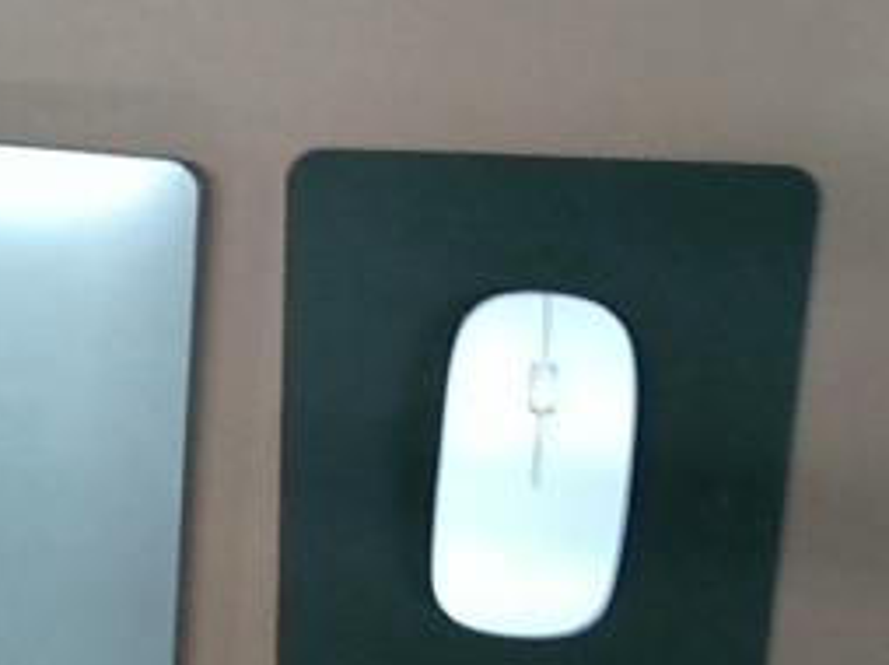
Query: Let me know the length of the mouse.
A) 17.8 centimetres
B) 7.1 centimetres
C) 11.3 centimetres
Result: C
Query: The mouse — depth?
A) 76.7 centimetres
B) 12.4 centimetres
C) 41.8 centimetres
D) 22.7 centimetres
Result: C
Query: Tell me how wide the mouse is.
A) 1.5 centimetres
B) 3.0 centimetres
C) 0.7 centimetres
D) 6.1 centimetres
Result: D
